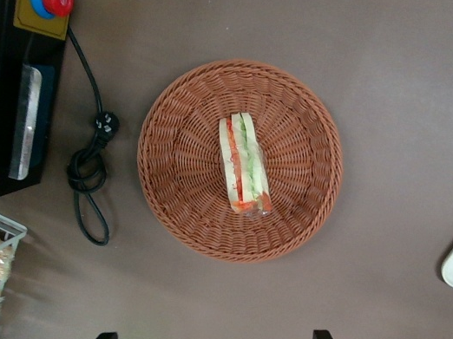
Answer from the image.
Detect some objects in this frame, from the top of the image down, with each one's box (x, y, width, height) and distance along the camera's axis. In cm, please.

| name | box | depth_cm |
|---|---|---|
| brown wicker basket | [138, 60, 205, 202] | 53.2 |
| wrapped sandwich | [220, 113, 52, 102] | 44.7 |

